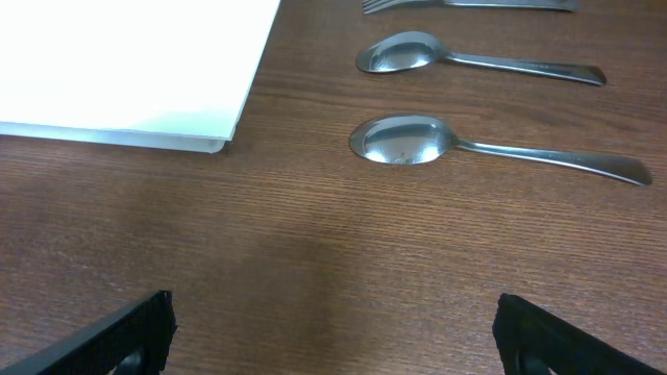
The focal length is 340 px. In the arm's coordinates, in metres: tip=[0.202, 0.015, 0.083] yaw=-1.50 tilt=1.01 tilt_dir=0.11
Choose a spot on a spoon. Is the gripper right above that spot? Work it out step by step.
Spoon: at (399, 139)
Spot straight below the gripper: (340, 353)
Gap right in the image ≈ 0.043 m
Gap up in the image ≈ 0.134 m
Image right, in the arm's axes = (cos(yaw), sin(yaw)) = (cos(-1.50), sin(-1.50)) = (0.071, -0.997)
Image up, in the arm's axes = (-sin(yaw), cos(yaw)) = (0.997, 0.071)
Move = gap right × image right + gap up × image up = 0.043 × (0.071, -0.997) + 0.134 × (0.997, 0.071) = (0.137, -0.033) m
New position = tip + move = (0.202, 0.015) + (0.137, -0.033) = (0.339, -0.018) m
Distance to move = √(0.137² + (-0.033)²) = 0.141 m
Lined up (within 0.02 m)? 0.141 ≥ 0.02, so no
